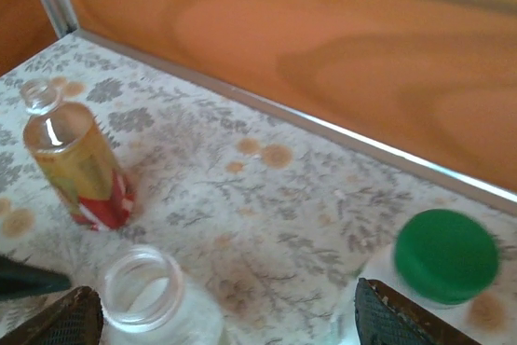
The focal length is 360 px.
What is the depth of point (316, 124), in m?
0.50
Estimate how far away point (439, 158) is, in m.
0.45
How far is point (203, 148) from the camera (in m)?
0.48
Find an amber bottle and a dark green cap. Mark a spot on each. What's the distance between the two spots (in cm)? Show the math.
Amber bottle: pixel (74, 161), depth ≈ 32.6 cm
Dark green cap: pixel (445, 256), depth ≈ 15.6 cm
Offset across the image ≈ 23.4 cm
Depth offset = 32.6 - 15.6 = 17.0 cm
Straight-line distance = √(offset across the image² + depth offset²) = √(23.4² + 17.0²) = 28.9 cm
